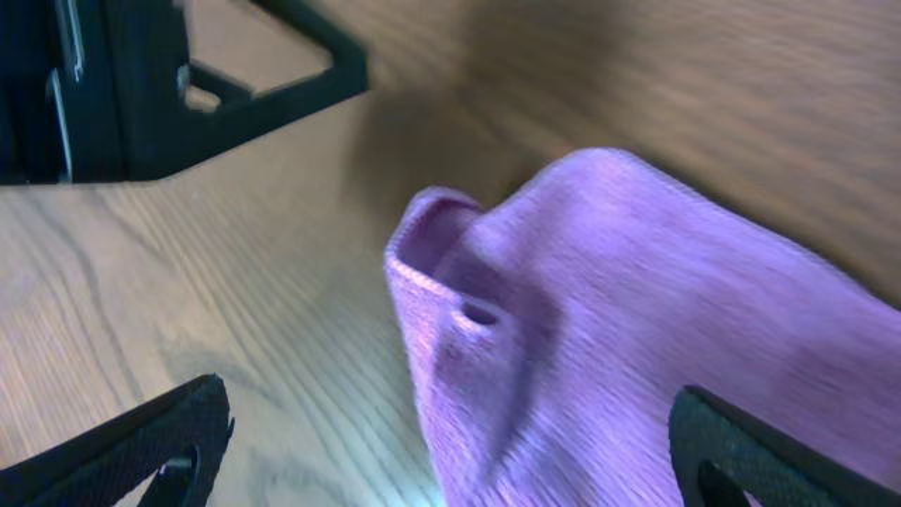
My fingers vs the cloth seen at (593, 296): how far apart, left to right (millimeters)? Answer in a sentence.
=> For the fingers to line up with the cloth seen at (593, 296), the hand should shift 54 millimeters to the right.
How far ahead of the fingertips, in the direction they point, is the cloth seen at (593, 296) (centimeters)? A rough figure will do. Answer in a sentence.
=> The gripper's remaining advance to be level with the cloth seen at (593, 296) is 7 centimeters.
